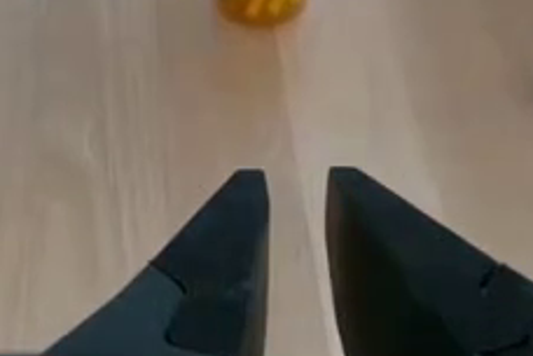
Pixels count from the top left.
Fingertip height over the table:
5.5 in
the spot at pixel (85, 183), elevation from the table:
0.0 in
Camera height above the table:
9.4 in
